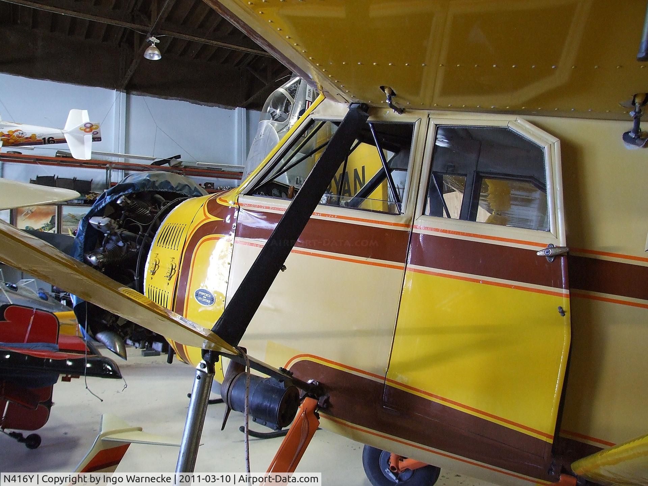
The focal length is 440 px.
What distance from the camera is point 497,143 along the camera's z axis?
2176 mm

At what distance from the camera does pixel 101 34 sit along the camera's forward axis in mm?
13430

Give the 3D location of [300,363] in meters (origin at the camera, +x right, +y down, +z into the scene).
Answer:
(-0.13, 0.67, 2.44)

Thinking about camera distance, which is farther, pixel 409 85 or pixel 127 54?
pixel 127 54

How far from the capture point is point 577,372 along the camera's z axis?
198 cm

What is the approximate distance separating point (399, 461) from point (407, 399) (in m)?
1.19

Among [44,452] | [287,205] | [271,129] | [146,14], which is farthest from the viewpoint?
[146,14]

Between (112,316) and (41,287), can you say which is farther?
(41,287)

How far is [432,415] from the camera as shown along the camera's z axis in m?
2.12

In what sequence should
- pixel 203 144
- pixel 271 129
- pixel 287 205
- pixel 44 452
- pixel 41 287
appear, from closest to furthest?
pixel 287 205 → pixel 44 452 → pixel 271 129 → pixel 41 287 → pixel 203 144

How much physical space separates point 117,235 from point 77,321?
100 cm

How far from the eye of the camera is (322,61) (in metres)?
1.88

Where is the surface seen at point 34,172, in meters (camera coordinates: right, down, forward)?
(-8.41, -2.05, 12.73)

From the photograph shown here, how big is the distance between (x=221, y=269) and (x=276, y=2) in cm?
164

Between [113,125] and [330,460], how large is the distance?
46.0ft

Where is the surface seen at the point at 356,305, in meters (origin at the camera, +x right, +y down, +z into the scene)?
(0.17, 0.33, 2.30)

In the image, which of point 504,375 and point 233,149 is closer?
point 504,375

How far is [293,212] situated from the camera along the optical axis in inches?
77.2

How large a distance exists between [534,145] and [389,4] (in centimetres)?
114

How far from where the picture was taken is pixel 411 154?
230 centimetres

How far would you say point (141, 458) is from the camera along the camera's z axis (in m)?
3.36

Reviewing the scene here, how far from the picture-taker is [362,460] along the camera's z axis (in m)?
3.55

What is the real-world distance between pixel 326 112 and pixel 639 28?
158 cm
